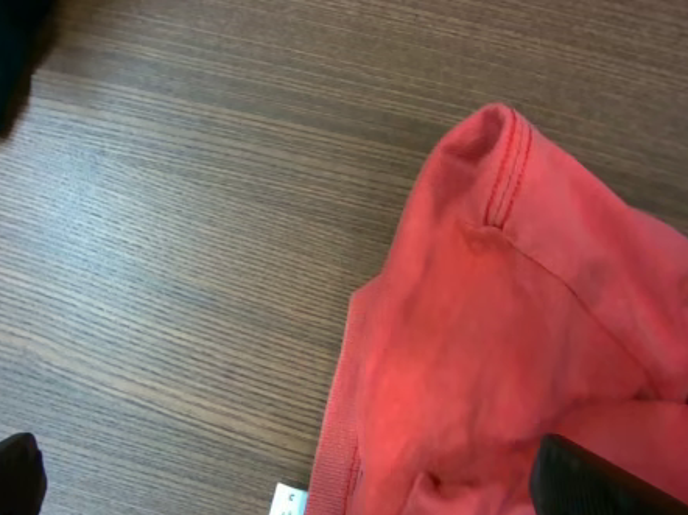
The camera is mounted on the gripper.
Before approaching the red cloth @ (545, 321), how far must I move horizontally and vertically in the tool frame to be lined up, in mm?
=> Move 97 millimeters right and 25 millimeters down.
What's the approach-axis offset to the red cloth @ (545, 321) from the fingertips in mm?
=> Approx. 95 millimeters.
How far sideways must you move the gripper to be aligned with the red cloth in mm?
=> About 97 millimeters right, I think.
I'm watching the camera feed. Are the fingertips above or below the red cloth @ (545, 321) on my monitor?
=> In the image, the fingertips are below the red cloth @ (545, 321).
